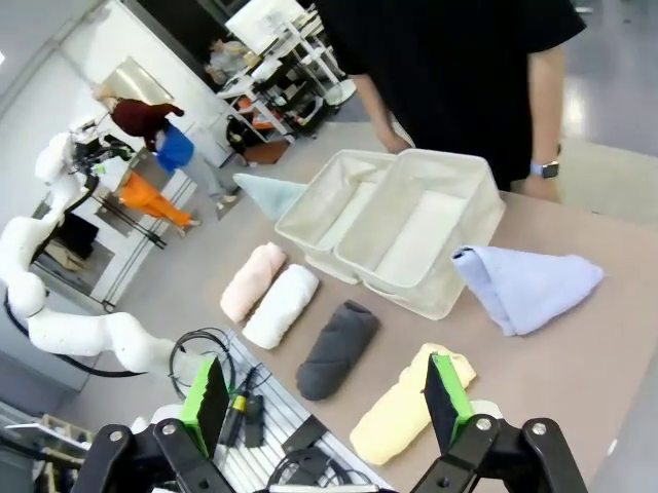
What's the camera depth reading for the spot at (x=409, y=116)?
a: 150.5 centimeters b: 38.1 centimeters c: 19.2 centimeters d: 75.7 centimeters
d

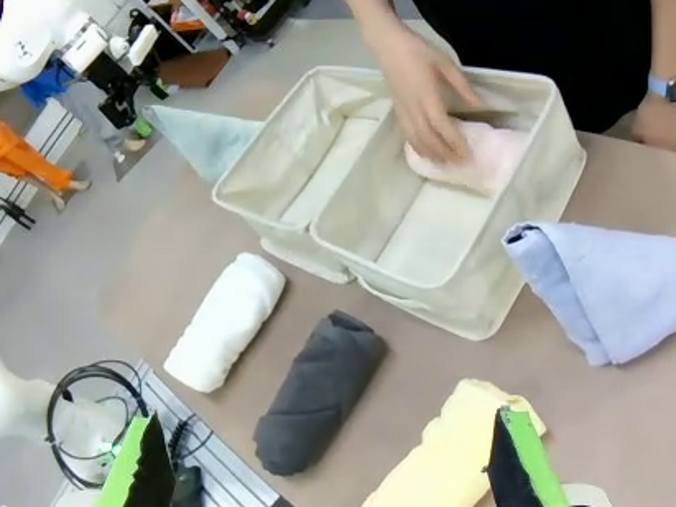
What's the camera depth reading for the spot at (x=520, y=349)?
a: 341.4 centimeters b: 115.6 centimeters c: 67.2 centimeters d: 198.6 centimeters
c

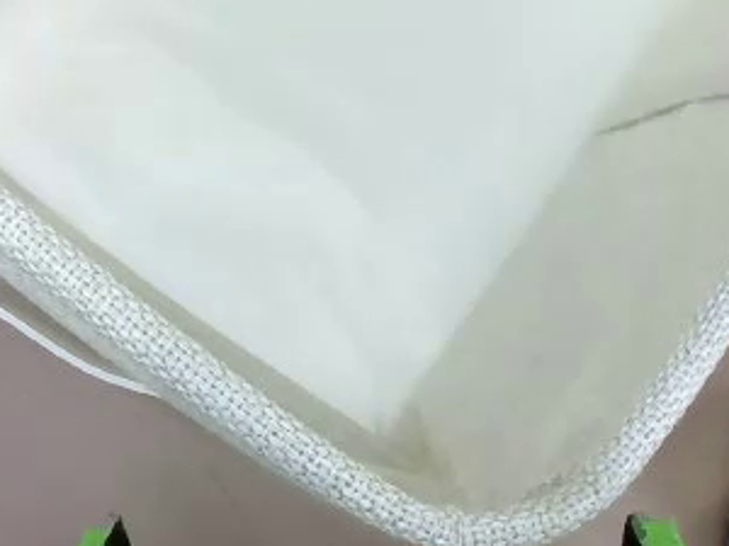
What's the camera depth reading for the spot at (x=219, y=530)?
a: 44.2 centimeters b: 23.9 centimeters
b

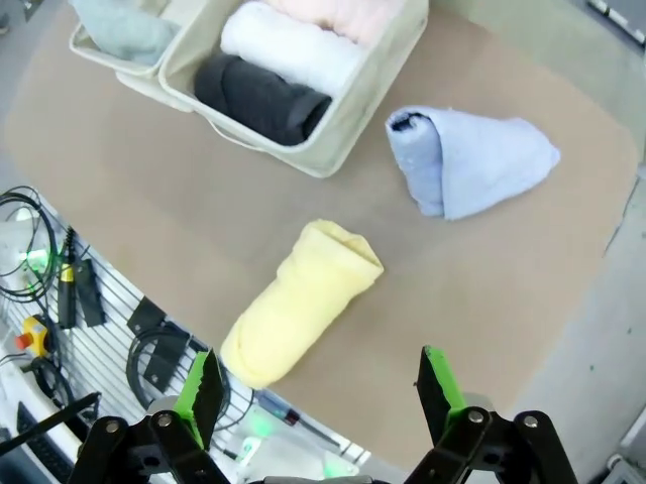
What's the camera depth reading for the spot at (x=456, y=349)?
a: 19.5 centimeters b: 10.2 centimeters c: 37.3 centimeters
c

